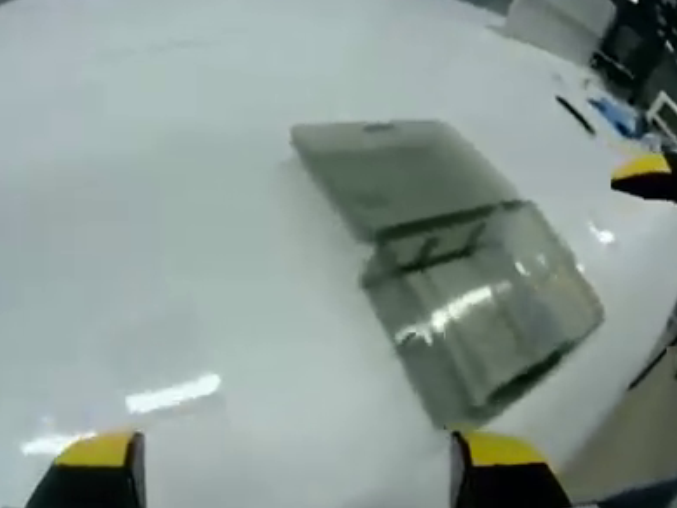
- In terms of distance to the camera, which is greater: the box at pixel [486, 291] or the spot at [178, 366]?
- The box at pixel [486, 291] is further.
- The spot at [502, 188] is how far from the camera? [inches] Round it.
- Its depth is about 12 inches.
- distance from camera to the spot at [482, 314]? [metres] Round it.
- The depth is 0.26 metres.
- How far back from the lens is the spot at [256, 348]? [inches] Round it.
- Roughly 8 inches.
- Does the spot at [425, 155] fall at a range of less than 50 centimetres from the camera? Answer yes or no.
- Yes
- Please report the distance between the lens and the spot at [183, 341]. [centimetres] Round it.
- 19 centimetres from the camera.
